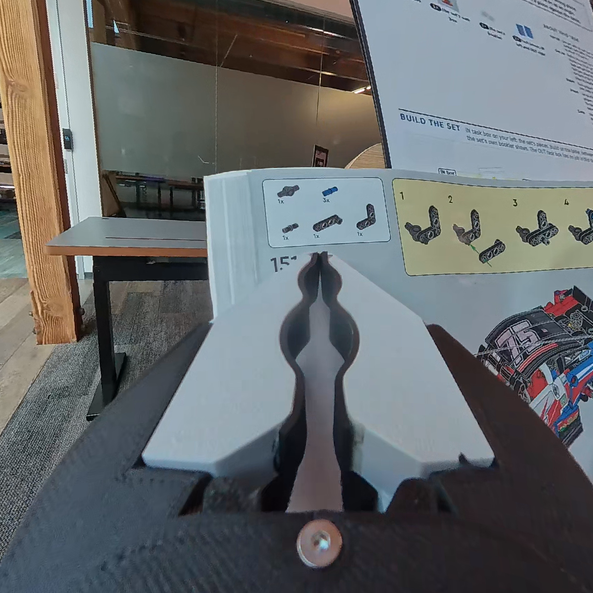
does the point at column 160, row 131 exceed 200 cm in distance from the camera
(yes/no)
yes
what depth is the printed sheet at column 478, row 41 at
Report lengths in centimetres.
about 23.6 cm
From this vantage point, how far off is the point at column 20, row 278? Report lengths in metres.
about 3.229 m
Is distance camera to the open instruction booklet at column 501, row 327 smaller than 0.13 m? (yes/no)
no
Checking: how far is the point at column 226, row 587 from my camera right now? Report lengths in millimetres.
about 47 mm
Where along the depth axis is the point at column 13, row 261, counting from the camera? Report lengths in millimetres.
about 3641 mm
